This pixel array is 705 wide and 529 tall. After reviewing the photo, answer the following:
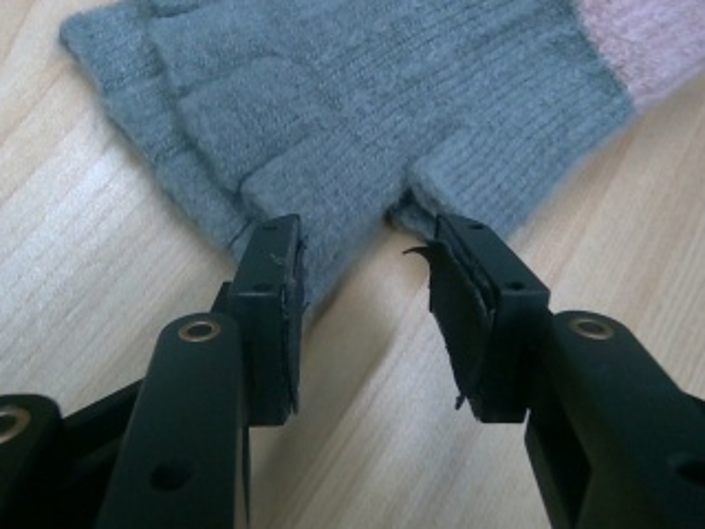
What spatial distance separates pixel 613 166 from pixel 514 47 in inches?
2.01

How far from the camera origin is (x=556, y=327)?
0.247 feet

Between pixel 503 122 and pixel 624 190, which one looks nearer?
pixel 503 122

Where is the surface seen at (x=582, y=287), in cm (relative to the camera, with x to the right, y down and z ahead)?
(6.6, 0.7, 14.0)

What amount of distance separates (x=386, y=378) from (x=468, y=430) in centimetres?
2.5

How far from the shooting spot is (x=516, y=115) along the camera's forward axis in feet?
0.426

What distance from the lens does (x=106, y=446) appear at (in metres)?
0.066

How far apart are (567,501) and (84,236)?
110 millimetres

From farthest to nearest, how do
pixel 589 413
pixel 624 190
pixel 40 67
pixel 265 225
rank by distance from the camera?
1. pixel 624 190
2. pixel 40 67
3. pixel 265 225
4. pixel 589 413

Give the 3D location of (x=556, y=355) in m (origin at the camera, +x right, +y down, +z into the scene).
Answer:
(0.030, 0.014, 0.072)

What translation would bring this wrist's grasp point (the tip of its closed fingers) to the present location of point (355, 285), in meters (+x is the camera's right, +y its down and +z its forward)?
(0.000, 0.010, 0.015)

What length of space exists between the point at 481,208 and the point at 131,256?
86 millimetres

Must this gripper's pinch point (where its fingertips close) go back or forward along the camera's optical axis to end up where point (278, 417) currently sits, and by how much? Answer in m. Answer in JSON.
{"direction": "back", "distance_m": 0.025}

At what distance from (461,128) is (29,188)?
0.355ft

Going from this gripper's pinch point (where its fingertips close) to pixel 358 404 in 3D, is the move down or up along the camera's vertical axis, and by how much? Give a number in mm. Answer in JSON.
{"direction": "down", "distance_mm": 39}

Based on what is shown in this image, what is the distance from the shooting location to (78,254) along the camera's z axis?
0.359 feet

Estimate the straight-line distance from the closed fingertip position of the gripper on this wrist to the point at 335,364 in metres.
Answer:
0.031

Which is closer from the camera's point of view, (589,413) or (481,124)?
(589,413)

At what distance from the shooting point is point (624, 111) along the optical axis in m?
0.134

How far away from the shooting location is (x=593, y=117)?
13.2 cm

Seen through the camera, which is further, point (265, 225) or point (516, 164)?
point (516, 164)

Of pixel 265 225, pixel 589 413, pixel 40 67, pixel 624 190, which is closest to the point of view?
pixel 589 413

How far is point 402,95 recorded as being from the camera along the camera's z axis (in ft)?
0.421

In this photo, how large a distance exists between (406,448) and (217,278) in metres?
0.062

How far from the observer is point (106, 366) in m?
0.105

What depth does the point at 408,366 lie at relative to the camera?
12.2cm

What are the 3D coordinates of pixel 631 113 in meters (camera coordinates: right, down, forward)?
(0.077, -0.042, 0.135)
